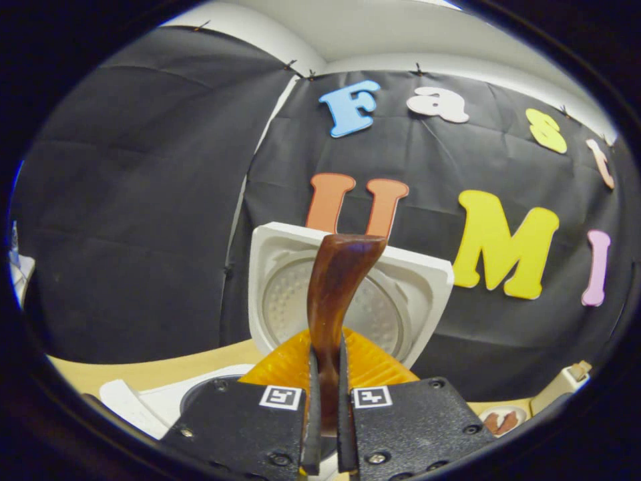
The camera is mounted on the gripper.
[request] If I'm looking through this camera, how far away is point column 173, row 188? Give it in cm. Return JSON.
[reply] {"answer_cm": 70.8}
[request] What depth would a depth sensor at the camera report for point column 290, row 91? Give it in cm. Return JSON.
[reply] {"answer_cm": 88.3}
[request] Point column 383, row 212 — depth? Give it in cm. Return JSON.
[reply] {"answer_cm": 60.7}
